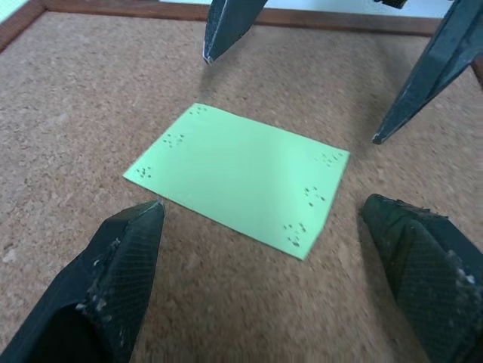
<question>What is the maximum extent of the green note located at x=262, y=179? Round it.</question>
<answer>3 inches</answer>
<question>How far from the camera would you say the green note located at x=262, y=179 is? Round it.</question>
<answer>4 inches</answer>
